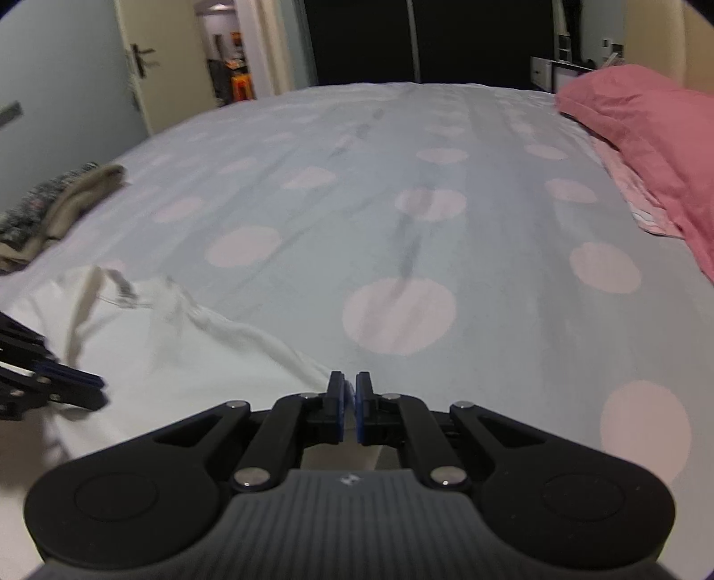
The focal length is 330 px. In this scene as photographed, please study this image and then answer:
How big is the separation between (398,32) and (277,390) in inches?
86.18

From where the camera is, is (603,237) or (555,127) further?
(555,127)

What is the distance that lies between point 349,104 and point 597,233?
28.07 inches

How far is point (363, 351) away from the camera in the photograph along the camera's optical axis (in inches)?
7.59

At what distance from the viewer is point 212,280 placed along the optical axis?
0.868ft

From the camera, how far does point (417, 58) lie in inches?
64.21

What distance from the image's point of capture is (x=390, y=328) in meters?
0.203

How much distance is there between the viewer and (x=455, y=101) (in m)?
0.715

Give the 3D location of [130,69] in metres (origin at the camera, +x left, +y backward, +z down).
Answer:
(1.356, -1.346, -1.415)

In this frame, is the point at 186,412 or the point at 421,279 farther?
the point at 421,279

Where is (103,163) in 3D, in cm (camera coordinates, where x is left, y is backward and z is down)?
(148.9, -148.1, -81.4)

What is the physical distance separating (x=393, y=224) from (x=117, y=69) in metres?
2.246

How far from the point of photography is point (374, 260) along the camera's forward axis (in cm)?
25.6

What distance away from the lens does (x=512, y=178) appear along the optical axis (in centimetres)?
34.4

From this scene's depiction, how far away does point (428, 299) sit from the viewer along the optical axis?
21.7 cm

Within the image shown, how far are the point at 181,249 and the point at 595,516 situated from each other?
36.5cm

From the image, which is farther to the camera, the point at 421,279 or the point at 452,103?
the point at 452,103

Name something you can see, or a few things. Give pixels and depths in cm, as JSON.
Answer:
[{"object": "white shirt", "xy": [179, 353], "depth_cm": 20.8}, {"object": "door", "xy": [167, 82], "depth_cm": 165.2}]
